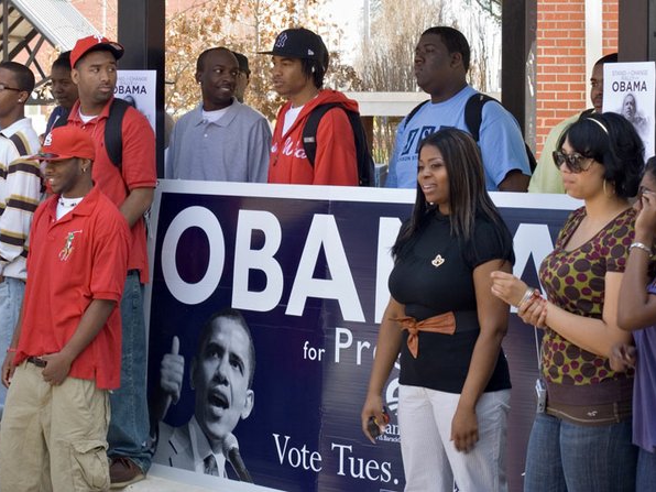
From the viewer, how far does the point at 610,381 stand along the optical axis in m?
4.07

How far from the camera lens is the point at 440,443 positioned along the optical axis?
4.63 m

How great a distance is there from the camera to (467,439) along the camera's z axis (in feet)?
14.6

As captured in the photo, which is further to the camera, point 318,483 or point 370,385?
point 318,483

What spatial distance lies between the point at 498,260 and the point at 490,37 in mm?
11883

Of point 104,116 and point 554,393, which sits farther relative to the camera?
point 104,116

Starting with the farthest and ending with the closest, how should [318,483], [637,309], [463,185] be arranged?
1. [318,483]
2. [463,185]
3. [637,309]

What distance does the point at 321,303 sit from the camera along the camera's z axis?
19.5ft

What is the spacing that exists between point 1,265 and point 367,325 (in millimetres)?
2080

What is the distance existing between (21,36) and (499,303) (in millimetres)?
17554

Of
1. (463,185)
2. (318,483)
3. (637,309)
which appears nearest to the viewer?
(637,309)

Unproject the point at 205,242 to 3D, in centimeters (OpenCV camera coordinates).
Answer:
(-64, -2, 645)

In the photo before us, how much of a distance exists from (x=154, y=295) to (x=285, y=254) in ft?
3.00

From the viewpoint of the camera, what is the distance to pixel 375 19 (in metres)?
18.9

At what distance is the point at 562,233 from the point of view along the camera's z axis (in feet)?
14.2

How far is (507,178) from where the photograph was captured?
5812 millimetres

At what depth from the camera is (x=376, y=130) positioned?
15.7 meters

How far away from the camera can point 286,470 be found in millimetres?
6064

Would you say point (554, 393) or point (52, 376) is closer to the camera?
point (554, 393)

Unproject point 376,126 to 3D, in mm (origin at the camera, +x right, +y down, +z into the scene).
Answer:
(619, -1516, 15723)

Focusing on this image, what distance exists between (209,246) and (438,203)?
2.04 m

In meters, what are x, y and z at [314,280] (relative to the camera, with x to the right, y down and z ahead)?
(-0.07, 0.16, 5.98)

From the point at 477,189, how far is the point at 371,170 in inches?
75.7
